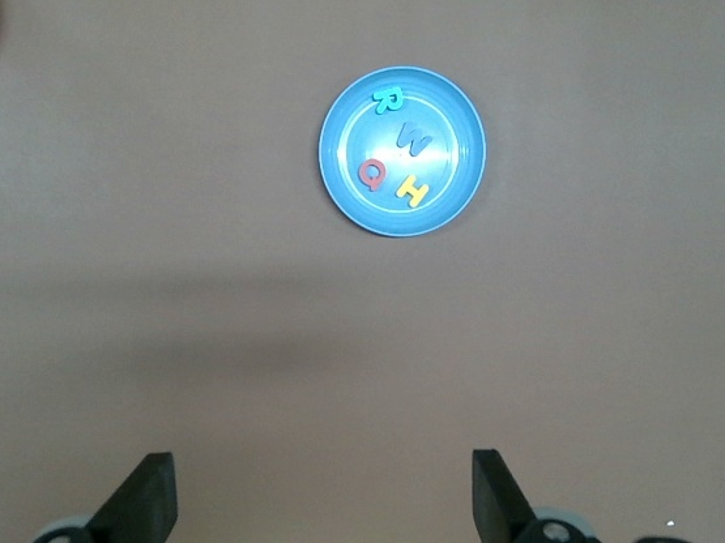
If you measured straight from point (342, 25) to point (523, 24) with a ruler, what would you get in mm? 216 millimeters
need distance point (29, 495) to point (348, 447)
Use mm. 433 millimeters
Please report the distance between the lens and point (523, 24). Use mm. 604 millimeters
Please tell me the depth of point (717, 166) as seen from the camera. Use mm. 633 millimeters
